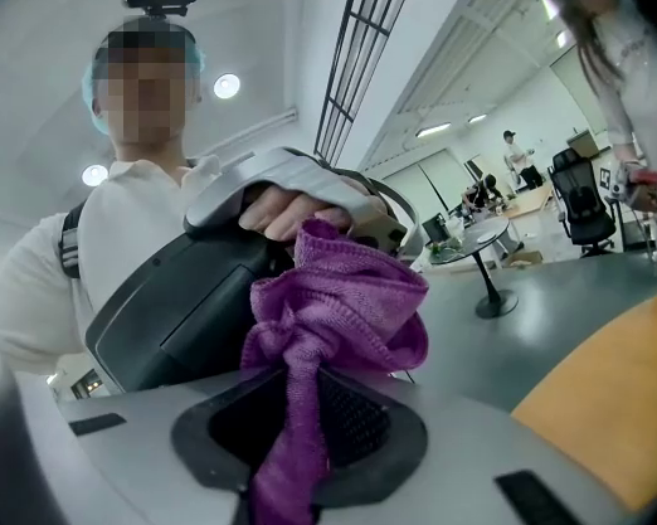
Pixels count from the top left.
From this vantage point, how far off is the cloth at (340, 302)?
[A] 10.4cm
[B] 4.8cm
A
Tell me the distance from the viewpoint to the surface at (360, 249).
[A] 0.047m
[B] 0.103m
B
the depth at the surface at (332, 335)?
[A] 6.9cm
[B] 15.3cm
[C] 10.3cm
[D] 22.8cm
C
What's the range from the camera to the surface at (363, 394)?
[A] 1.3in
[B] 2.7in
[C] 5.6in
B
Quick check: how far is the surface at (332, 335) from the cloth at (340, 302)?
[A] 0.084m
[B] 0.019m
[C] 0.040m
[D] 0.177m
B
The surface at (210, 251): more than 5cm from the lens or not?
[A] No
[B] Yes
B
